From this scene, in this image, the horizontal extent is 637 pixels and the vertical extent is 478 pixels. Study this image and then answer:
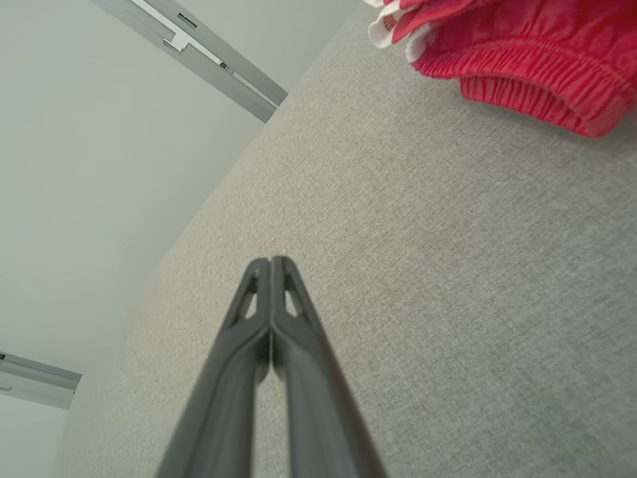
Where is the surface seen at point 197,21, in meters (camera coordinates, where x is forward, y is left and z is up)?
(0.639, 0.208, 0.378)

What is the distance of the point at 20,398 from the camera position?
89.8 centimetres

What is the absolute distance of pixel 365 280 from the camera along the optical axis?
0.220 meters

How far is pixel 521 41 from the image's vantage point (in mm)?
163

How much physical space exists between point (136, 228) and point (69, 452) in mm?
491

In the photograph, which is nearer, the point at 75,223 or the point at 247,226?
the point at 247,226

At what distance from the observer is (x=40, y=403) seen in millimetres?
926

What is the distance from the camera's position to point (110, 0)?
1.912 feet

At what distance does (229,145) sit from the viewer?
78.7cm

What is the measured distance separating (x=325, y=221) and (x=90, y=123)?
2.115 feet

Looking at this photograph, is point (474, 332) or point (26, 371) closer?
point (474, 332)

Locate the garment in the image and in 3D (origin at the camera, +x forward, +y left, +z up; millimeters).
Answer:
[547, 29], at (156, -86, 79)

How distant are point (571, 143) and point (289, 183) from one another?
19.8 centimetres

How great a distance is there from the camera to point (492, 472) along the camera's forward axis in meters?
0.151

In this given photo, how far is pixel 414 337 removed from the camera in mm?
188

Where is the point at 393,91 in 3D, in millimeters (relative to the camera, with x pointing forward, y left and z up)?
(274, -51, 101)

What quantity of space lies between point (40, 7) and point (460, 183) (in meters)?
0.721

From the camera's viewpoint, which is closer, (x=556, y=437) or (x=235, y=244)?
(x=556, y=437)
